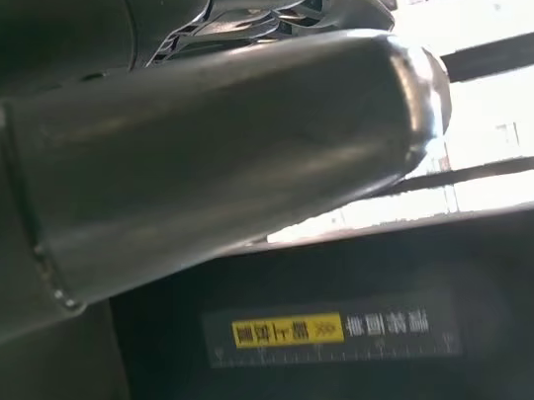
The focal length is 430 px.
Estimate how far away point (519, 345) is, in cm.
29.7
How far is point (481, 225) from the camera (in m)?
0.301
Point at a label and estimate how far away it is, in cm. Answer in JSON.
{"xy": [383, 327], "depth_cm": 32.7}
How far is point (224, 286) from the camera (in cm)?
36.8
